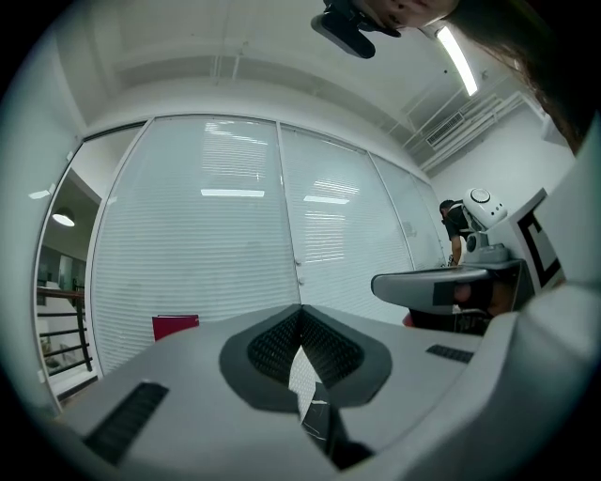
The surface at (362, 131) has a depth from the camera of 166 cm.
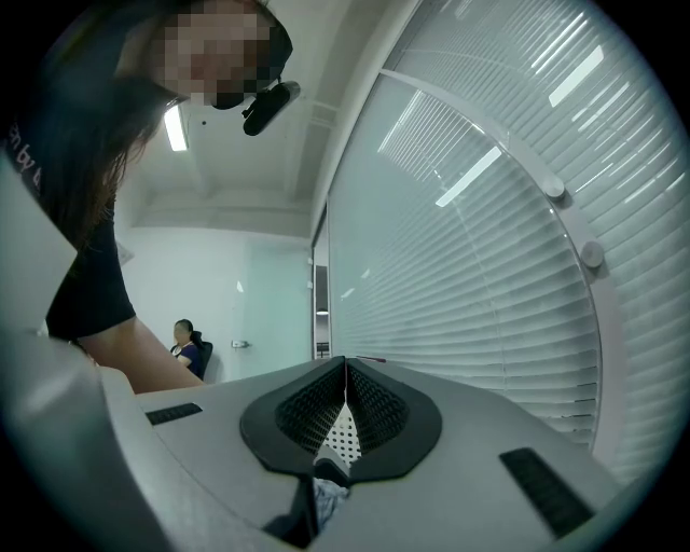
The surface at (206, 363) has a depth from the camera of 123 cm.
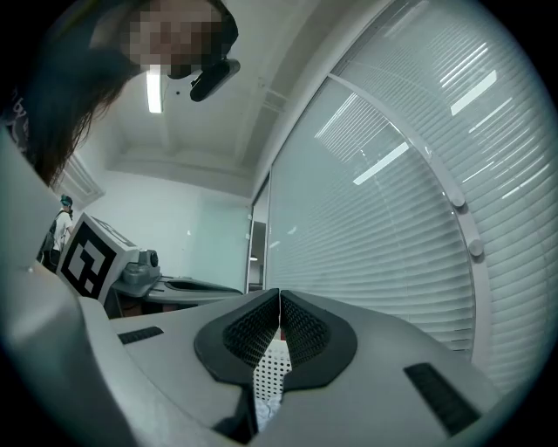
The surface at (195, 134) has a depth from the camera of 198 cm.
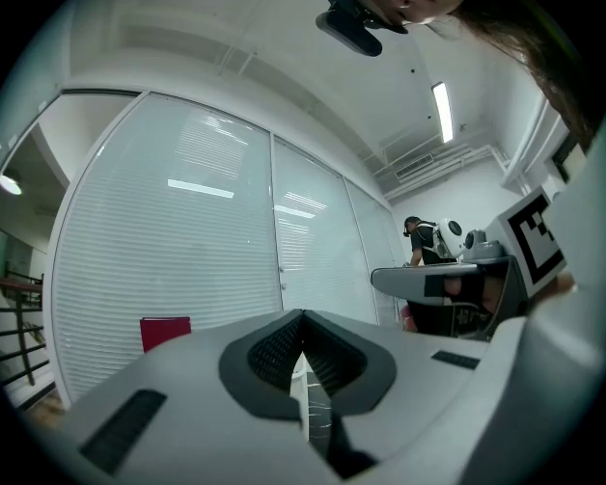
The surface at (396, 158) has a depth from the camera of 266 cm.
